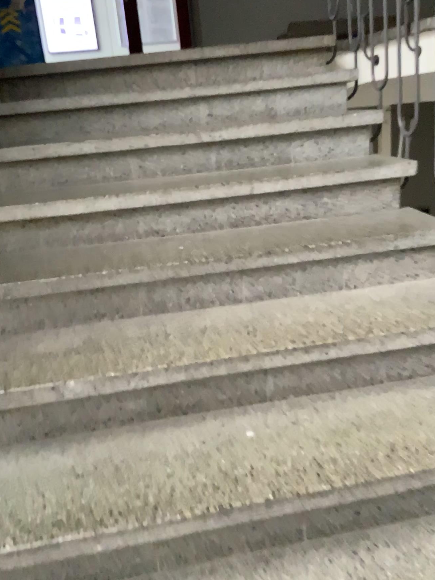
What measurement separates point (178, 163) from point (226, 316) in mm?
748

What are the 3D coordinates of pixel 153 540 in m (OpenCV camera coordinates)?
(-0.13, 0.49, 1.07)

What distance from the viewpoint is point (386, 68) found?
189 centimetres

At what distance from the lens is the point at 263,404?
4.46ft

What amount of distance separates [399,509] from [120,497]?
587mm

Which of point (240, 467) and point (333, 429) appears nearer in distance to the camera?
point (240, 467)

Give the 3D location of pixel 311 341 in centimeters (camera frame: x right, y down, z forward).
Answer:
(23, 13, 132)

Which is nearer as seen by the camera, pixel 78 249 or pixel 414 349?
pixel 414 349

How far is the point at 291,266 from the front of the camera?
1572mm

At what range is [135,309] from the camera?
156cm

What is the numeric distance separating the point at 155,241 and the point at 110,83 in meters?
1.02

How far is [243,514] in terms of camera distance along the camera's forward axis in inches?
41.2

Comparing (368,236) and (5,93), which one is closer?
(368,236)

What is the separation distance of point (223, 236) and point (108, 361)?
1.84 ft

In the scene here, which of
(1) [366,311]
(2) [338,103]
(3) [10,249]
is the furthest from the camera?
(2) [338,103]

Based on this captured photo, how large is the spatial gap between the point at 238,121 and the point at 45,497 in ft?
5.14

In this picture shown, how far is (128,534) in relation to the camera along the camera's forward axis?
1039 mm

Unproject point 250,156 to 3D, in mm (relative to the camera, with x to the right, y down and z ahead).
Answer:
(127, -504, 2025)

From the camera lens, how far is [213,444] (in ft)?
4.06

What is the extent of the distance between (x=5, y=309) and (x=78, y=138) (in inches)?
36.4

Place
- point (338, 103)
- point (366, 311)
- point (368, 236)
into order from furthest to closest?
point (338, 103) → point (368, 236) → point (366, 311)

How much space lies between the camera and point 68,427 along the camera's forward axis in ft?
4.28

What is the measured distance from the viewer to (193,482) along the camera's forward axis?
1.10m
